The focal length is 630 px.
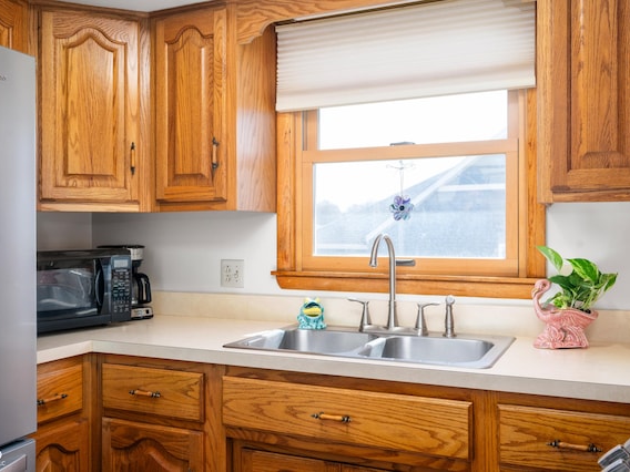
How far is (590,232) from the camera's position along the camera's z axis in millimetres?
2067

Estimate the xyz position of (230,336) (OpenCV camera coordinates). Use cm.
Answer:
(-29, 35, 219)

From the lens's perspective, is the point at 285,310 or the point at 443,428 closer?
the point at 443,428

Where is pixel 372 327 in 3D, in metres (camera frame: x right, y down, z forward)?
(0.21, 0.33, 2.30)

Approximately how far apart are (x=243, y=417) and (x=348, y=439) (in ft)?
1.12

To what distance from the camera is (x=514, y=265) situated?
220 cm

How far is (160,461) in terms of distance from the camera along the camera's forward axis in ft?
6.68

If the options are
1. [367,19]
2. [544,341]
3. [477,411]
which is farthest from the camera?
[367,19]

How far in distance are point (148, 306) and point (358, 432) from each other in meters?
1.33

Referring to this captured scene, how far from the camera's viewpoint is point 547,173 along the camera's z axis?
5.99ft

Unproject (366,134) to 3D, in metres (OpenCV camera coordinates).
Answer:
(0.20, -0.40, 2.48)

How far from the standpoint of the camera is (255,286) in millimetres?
2609

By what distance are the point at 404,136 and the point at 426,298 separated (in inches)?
24.6

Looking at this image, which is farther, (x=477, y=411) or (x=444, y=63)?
(x=444, y=63)

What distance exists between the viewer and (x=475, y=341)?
208 centimetres

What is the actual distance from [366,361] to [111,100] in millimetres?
1392

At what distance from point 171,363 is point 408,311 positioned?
860 millimetres

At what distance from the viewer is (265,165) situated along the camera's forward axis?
2.50 m

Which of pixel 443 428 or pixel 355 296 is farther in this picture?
pixel 355 296

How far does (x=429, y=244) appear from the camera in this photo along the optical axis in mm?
2355

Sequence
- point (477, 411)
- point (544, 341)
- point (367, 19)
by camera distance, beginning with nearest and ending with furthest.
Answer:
point (477, 411)
point (544, 341)
point (367, 19)

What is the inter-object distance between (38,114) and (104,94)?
247mm

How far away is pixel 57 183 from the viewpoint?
7.46ft
